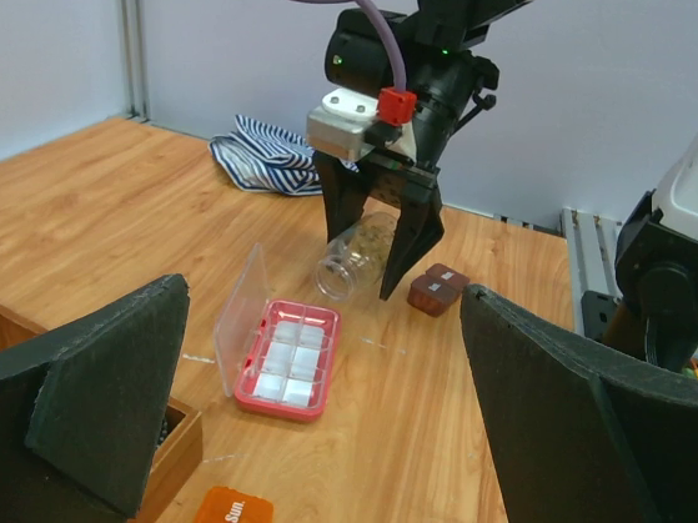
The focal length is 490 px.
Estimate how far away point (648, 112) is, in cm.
60.6
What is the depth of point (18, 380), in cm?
7.1
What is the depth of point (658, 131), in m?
0.611
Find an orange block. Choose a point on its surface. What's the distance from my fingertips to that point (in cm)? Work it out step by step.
Where the fingertips would meet: at (317, 288), depth ≈ 14.9 cm
Orange block: at (225, 504), depth ≈ 27.0 cm
Ahead = object depth − fingertip depth = 27.0 − 14.9 = 12.1 cm
Right of the fingertips ≈ -5.2 cm
Down from the fingertips ≈ 13.6 cm
Total distance = √(ahead² + right² + down²) = √(12.1² + (-5.2)² + 13.6²) = 18.9 cm
